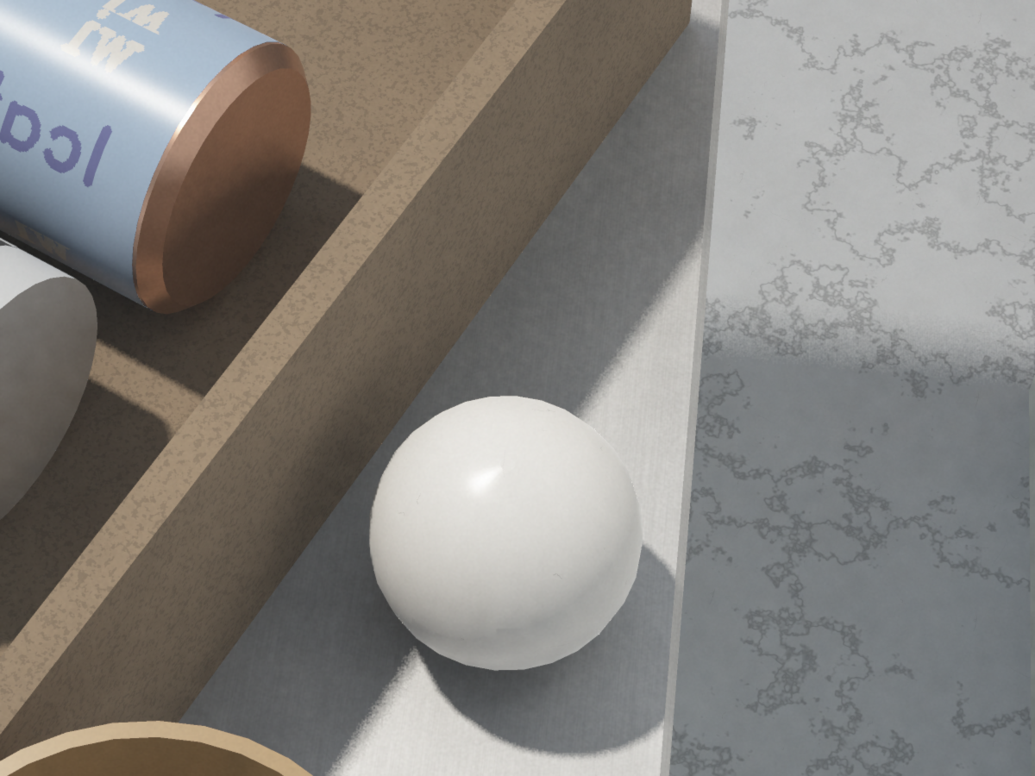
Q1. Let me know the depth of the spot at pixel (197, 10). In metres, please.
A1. 0.541 m

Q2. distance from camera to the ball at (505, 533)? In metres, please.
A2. 0.483 m

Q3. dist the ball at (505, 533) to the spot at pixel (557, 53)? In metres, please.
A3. 0.116 m

